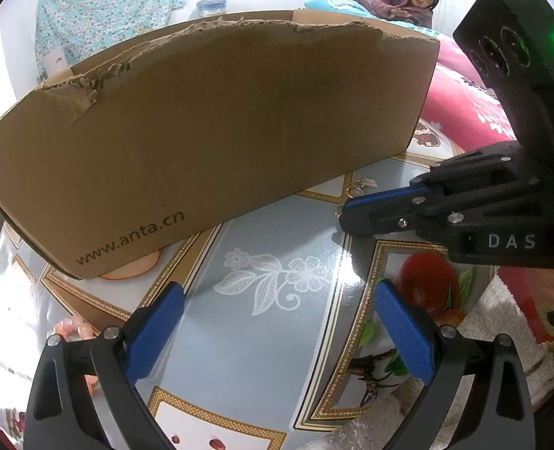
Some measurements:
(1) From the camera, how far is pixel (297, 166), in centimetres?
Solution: 13.6 cm.
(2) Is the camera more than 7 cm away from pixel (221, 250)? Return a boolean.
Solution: True
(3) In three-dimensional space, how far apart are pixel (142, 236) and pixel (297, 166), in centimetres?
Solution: It's about 9.8 cm.
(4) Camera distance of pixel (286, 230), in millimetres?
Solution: Somewhere near 138 mm.
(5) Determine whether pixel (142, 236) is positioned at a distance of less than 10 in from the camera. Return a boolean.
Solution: True
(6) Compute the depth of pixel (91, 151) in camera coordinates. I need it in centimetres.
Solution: Its depth is about 6.7 cm.
